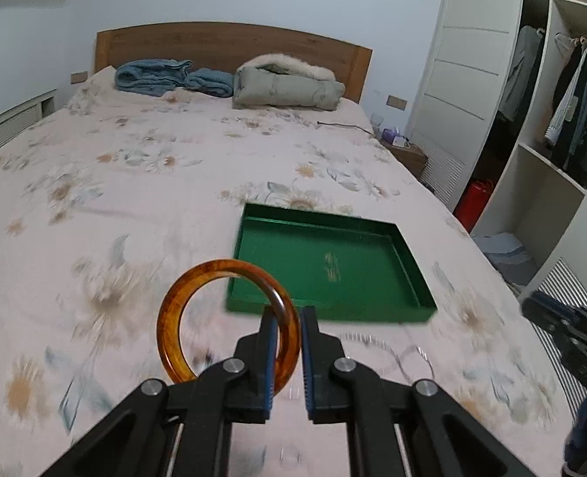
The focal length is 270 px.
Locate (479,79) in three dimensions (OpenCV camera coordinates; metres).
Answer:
(1.101, -0.943, 1.079)

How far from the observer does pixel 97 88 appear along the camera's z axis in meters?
0.999

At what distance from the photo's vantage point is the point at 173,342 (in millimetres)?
108

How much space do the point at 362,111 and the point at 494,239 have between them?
1.127 metres

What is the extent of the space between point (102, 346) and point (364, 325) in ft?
1.117

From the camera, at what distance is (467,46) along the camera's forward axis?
110.2 cm

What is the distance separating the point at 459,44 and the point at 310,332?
2041 millimetres

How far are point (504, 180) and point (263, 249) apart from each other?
4.625 ft

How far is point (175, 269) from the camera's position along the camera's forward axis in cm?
35.4

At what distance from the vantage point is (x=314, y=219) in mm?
504

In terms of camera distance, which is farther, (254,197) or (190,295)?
(254,197)

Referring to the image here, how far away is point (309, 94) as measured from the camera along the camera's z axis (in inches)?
45.60

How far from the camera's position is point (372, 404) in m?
0.056

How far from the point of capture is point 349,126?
1223mm

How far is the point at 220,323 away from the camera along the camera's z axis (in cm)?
30.8

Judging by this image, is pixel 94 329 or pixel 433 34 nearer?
pixel 94 329

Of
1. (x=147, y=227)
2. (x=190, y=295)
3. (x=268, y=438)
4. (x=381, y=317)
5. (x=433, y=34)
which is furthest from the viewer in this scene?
(x=433, y=34)

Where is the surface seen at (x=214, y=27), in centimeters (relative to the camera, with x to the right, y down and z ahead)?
(-47.6, -130.1, 121.5)

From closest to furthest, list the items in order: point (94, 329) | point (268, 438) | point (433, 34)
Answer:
1. point (268, 438)
2. point (94, 329)
3. point (433, 34)

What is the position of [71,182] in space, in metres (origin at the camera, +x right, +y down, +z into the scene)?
(-0.535, -0.138, 0.471)

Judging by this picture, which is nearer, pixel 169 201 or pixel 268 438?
pixel 268 438

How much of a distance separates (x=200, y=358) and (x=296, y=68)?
54.08 inches

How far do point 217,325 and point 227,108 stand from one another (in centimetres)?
111.1
